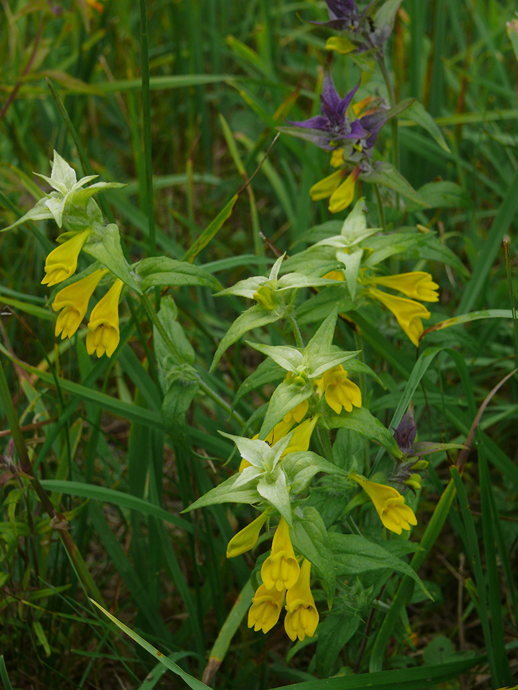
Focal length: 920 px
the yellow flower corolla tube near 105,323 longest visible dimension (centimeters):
2
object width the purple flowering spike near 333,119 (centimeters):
2
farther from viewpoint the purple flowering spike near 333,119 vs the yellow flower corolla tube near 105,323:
purple flowering spike
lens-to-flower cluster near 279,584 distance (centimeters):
18
